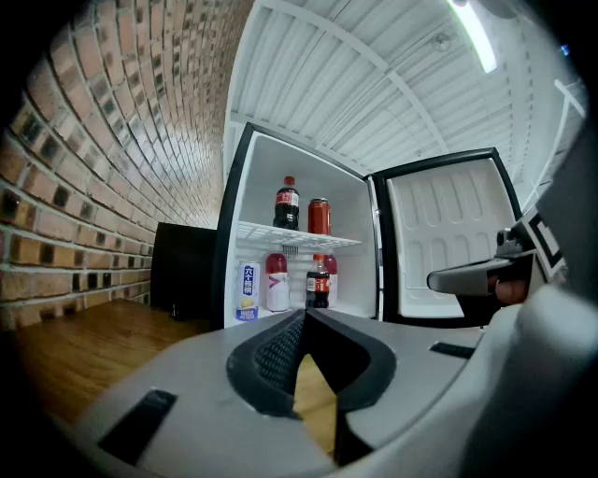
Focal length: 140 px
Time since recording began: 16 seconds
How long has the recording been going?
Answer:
16 seconds
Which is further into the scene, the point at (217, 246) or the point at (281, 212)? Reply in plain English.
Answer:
That would be the point at (281, 212).
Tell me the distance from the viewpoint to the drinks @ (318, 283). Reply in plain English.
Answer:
It's 329mm away.
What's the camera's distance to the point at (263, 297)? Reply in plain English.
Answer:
Approximately 370mm.
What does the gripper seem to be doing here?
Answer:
It seems to be reaching toward an open mini fridge to take out or put in a drink.
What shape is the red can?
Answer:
The red can is a cylinder.
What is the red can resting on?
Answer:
the white wire shelf
